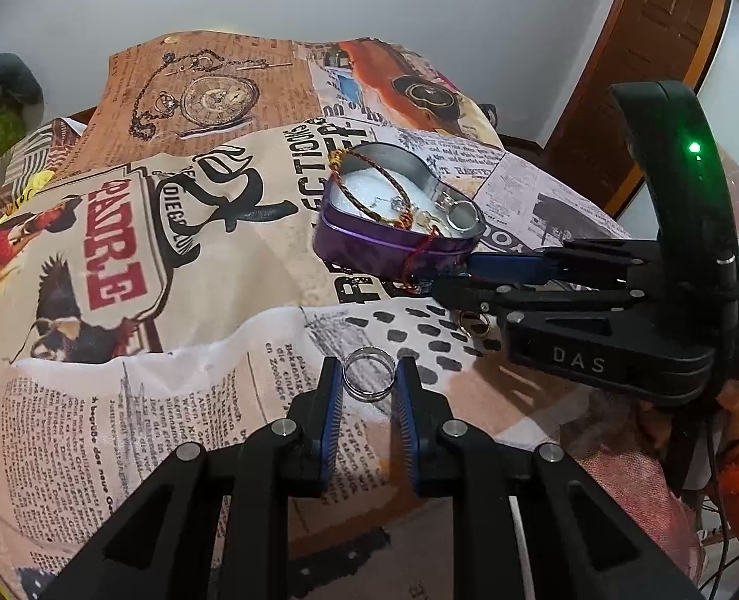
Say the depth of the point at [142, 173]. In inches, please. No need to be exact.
about 11 inches
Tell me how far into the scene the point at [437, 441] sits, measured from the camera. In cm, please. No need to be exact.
about 8 centimetres
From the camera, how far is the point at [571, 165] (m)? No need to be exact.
about 1.60 metres
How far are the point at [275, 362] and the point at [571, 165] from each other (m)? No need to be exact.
about 2.18 metres
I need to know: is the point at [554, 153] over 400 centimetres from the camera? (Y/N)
N
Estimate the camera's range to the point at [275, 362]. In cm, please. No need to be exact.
about 12 centimetres
